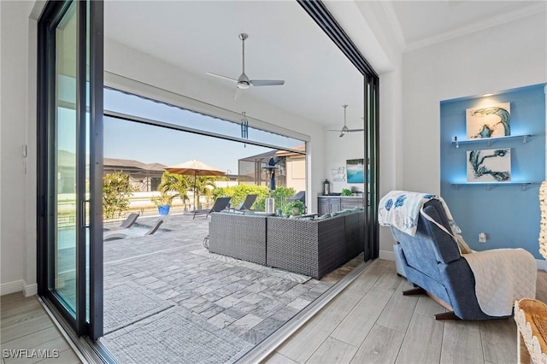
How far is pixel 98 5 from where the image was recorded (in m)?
1.59

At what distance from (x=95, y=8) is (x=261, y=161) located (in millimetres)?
8770

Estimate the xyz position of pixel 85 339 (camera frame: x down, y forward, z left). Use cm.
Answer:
(105, 167, 125)

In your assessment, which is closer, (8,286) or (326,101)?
(8,286)

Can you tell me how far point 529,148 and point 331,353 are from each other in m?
3.56

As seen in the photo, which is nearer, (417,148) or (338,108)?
(417,148)

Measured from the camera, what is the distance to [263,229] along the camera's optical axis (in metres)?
3.34

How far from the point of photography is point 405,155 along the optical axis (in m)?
3.69

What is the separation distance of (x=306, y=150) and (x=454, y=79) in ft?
15.0

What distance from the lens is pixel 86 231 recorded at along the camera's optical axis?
166cm

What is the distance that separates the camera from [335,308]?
217 cm

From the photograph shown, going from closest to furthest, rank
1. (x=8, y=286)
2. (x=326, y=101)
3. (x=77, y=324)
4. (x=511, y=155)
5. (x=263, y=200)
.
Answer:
(x=77, y=324) < (x=8, y=286) < (x=511, y=155) < (x=326, y=101) < (x=263, y=200)

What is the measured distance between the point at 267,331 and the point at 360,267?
1.74m

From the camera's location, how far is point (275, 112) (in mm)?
6238

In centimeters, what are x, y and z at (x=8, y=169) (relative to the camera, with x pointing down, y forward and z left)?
(-12, 242, 256)

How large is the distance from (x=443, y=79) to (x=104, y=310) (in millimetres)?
4755

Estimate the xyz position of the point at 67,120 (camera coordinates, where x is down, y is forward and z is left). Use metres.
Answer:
(-0.50, 2.04, 1.68)

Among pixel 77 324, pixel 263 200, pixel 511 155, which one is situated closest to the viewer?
pixel 77 324

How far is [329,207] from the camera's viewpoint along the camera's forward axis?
7398 mm

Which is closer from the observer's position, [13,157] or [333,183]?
[13,157]

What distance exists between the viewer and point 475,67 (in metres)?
3.28

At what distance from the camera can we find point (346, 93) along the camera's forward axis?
5363 millimetres

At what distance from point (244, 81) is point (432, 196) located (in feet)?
8.69
